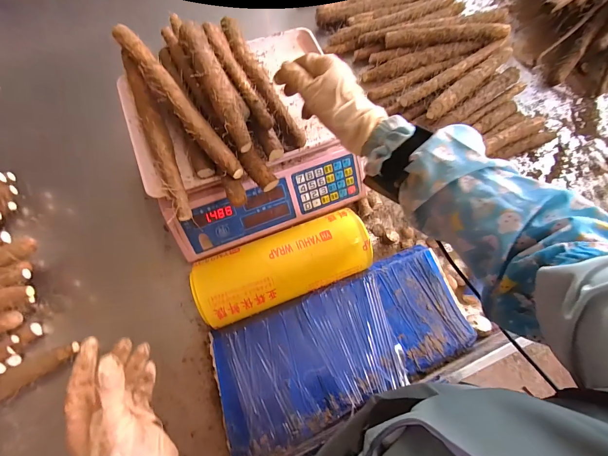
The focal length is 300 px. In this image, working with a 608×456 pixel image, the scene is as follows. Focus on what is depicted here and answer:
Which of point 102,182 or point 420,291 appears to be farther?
point 102,182

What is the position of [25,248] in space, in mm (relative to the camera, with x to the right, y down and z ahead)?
(-443, 32, 477)

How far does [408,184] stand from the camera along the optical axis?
0.332 metres

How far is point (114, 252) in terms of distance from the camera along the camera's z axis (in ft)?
2.069

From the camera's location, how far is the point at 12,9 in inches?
31.39

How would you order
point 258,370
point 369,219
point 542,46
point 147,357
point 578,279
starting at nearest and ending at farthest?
point 578,279 < point 147,357 < point 258,370 < point 369,219 < point 542,46

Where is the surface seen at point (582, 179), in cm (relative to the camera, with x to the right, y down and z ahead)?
(56.6, -9.8, 61.0)

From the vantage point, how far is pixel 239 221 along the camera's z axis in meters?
0.496

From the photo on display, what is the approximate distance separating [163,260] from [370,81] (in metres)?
0.565

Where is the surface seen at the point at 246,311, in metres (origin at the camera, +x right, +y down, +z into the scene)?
(-0.083, 0.120, 0.432)

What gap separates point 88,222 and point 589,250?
762mm

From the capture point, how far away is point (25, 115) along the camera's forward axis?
63.8cm

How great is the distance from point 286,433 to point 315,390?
65mm

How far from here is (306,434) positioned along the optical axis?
1.301 feet

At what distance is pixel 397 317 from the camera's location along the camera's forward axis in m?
0.450

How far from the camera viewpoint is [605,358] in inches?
7.24

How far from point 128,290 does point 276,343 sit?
38.1 cm

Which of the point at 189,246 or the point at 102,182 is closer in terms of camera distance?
the point at 189,246

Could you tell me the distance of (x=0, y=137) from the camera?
0.616 meters

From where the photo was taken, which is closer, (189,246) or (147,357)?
(147,357)

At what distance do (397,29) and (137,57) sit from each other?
1.727 feet

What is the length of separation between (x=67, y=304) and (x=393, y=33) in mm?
845

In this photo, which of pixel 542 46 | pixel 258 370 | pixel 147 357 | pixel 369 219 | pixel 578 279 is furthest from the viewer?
pixel 542 46
